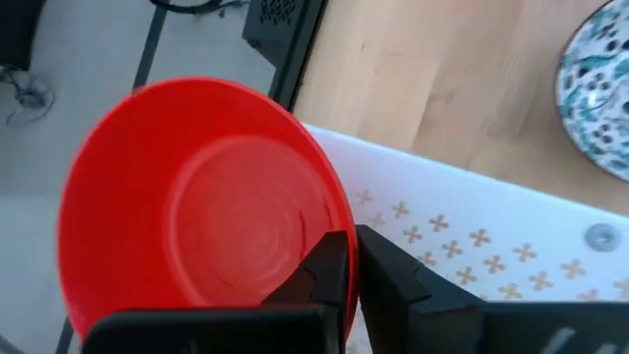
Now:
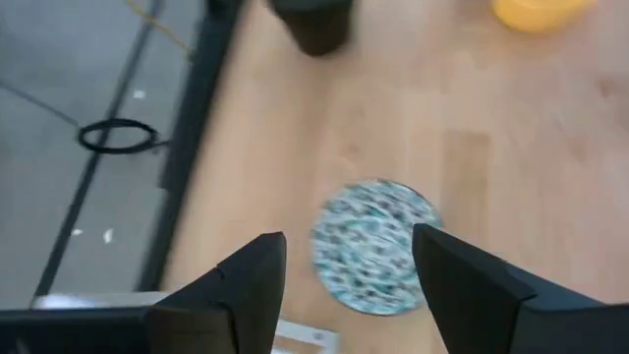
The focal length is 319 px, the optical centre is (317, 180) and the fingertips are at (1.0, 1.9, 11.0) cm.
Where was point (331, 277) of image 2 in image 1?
[597, 134]
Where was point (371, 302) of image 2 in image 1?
out of view
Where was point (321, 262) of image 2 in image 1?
[569, 105]
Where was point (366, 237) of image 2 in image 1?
out of view
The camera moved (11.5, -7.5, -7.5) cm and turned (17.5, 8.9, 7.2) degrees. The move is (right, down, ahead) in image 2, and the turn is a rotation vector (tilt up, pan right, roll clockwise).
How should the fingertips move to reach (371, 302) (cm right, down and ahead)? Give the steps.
Same point in image 1: out of view, so can't triangulate
Depth by eye ≈ 28.2 cm
Right of the camera ≈ 4.9 cm
Down from the camera ≈ 10.9 cm
From the fingertips = (right, down, depth) − fingertips = (4.9, 10.9, 28.2) − (1.0, 1.9, 11.0) = (3.9, 9.0, 17.2) cm
Would the fingertips close on that exact spot? no
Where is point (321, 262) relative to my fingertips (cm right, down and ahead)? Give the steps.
Same point in image 1: (569, 105)
Lens distortion: small
Corrected for the turn = (569, 105) rotated by (-17.5, -8.9, -7.2) degrees = (486, 182)
Shift in x = 486 − 321 = 165 px
Pixels from centre = 486 − 317 = 169 px
Depth = (focal length × move right − pixels from centre × move ahead) / shift = (319 × 11.5 − 169 × (-7.5)) / 165 = (3668.5 − (-1267.5)) / 165 = 4936 / 165 = 29.9 cm
Right of the camera = (x − centre x) × depth / focal length = (321 − 317) × 29.9 / 319 = 0.4 cm
Down from the camera = (y − centre y) × depth / focal length = (262 − 180) × 29.9 / 319 = 7.7 cm
From the fingertips = (right, down, depth) − fingertips = (0.4, 7.7, 29.9) − (1.0, 1.9, 11.0) = (-0.6, 5.8, 18.9) cm
Would the fingertips close on that exact spot? no
